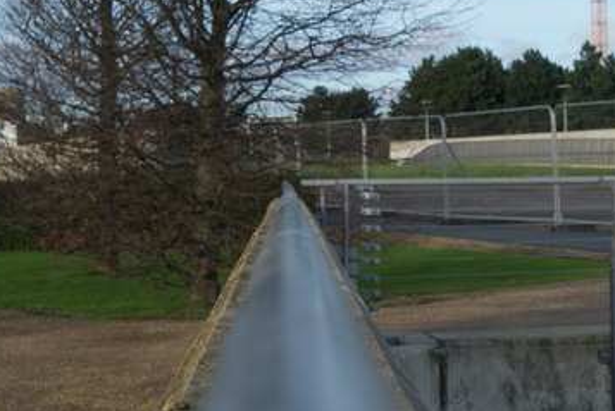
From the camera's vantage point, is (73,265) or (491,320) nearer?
(491,320)

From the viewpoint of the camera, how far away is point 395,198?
1530 cm

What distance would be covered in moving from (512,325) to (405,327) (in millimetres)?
885

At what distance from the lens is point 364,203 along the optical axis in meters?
11.4

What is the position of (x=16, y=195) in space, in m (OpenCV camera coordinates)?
(-4.43, -0.16, 16.78)

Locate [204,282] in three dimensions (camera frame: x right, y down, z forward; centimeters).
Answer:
(-119, 89, 1259)

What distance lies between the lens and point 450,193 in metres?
16.8

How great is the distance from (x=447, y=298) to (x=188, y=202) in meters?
3.07

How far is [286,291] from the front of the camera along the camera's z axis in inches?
67.3

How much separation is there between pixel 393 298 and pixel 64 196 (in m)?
4.06

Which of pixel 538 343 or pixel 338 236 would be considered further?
pixel 338 236

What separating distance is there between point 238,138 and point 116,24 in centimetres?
214

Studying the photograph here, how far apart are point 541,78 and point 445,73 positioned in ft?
193

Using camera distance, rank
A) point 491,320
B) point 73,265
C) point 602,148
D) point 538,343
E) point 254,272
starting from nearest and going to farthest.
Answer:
point 254,272 < point 538,343 < point 491,320 < point 602,148 < point 73,265

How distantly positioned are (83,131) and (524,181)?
6.84m

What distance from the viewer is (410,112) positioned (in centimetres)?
1753

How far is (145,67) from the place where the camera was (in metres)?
11.8

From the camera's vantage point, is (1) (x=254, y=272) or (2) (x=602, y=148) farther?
(2) (x=602, y=148)

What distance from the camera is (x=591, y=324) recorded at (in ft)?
27.2

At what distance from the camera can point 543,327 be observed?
797cm

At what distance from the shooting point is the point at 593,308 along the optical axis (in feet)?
30.6

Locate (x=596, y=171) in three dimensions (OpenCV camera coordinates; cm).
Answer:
(433, -51, 1601)

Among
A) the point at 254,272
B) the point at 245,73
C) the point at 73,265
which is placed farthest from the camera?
the point at 73,265
